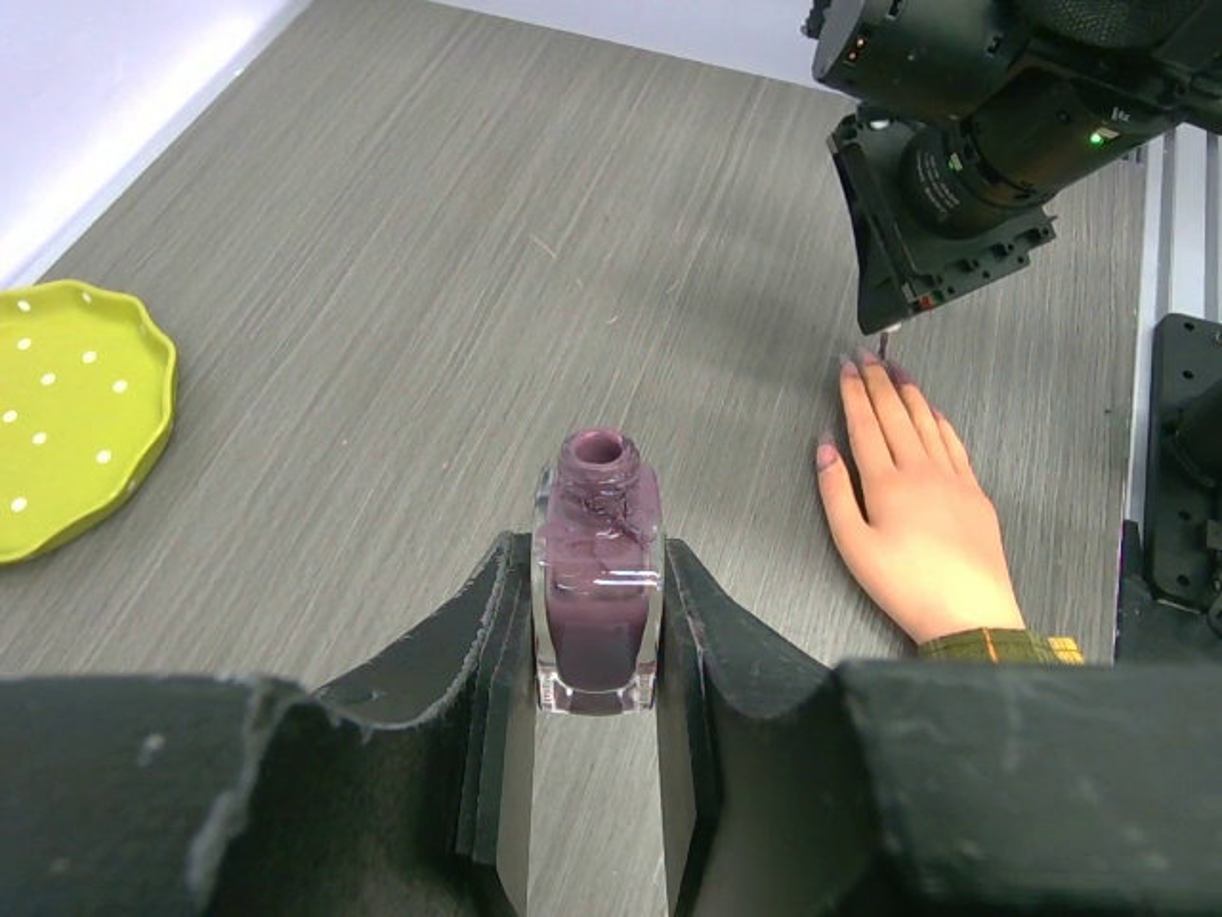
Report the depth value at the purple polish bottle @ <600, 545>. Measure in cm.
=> Roughly 11.1cm.
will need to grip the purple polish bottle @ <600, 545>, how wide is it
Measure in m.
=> Looks like 0.019m.
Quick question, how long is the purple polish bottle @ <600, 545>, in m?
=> It comes to about 0.046m.
